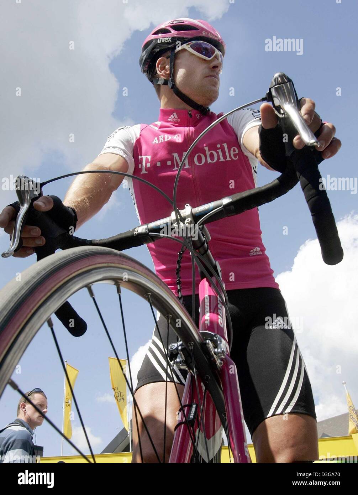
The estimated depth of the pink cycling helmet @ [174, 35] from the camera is 2.03 m.
